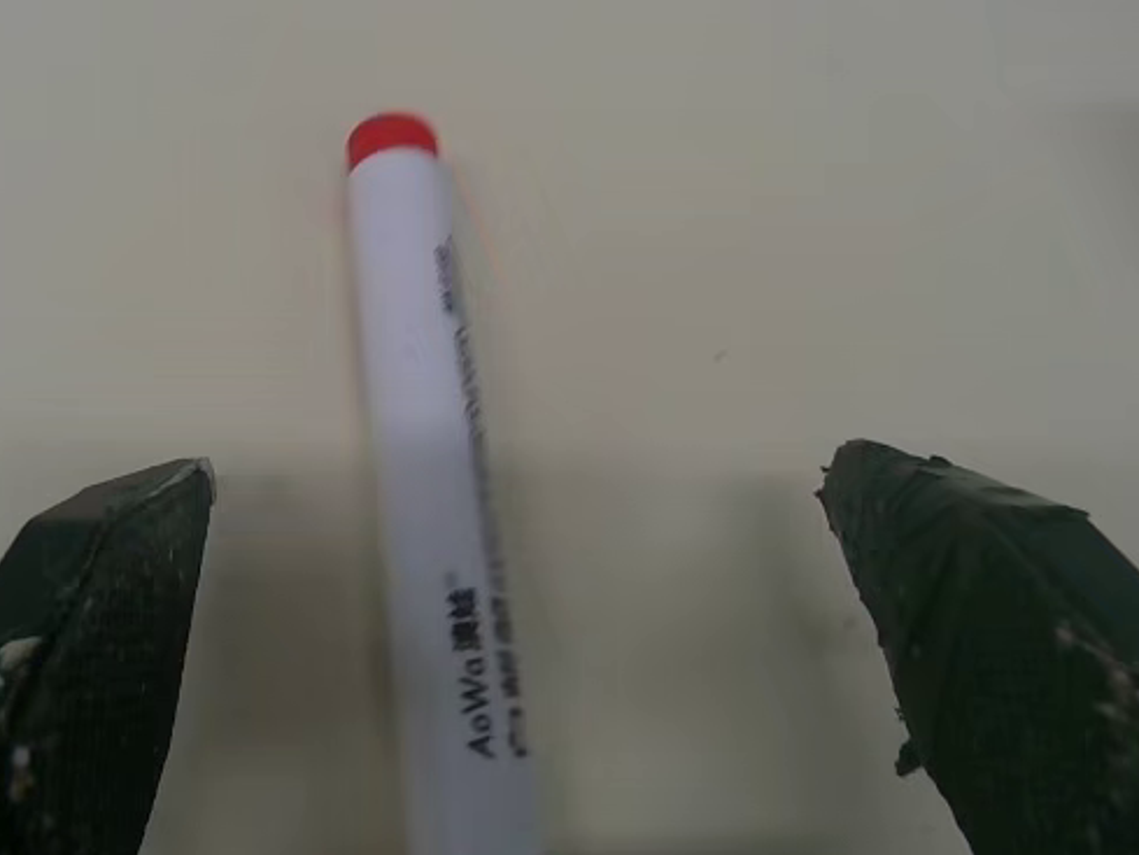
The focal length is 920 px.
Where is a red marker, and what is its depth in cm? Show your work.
Pixel: (448, 567)
Endpoints: (383, 543), (494, 533)
Size in the image = √((494 − 383)² + (543 − 533)²) = 111 px
Physical size ≈ 1.3 cm
Distance = focal length × physical size / size in the image = 920 × 1.3 / 111 = 10.8 cm
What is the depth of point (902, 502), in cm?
8.8
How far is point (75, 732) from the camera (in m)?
0.066
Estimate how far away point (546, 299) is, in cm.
13.4
